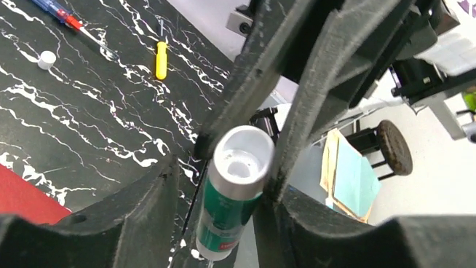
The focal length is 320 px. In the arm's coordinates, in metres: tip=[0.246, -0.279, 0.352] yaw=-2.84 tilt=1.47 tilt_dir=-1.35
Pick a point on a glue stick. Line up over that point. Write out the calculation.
Glue stick: at (241, 162)
Spot straight below the gripper: (22, 250)
Gap right in the image ≈ -0.027 m (as if seen from straight overhead; perspective puts the point's pixel right of the landing spot)
Gap up in the image ≈ -0.025 m (as if seen from straight overhead; perspective puts the point's pixel above the landing spot)
Image right, in the arm's axes = (cos(yaw), sin(yaw)) = (cos(-2.84), sin(-2.84)) = (-0.955, -0.297)
Image up, in the arm's axes = (-sin(yaw), cos(yaw)) = (0.297, -0.955)
Move = gap right × image right + gap up × image up = -0.027 × (-0.955, -0.297) + (-0.025) × (0.297, -0.955) = (0.018, 0.032) m
Goal = tip + move = (0.246, -0.279) + (0.018, 0.032) = (0.264, -0.247) m
Length of the move = √(0.018² + 0.032²) = 0.037 m
Lined up before moving (within 0.02 m)? 0.037 ≥ 0.02, so no
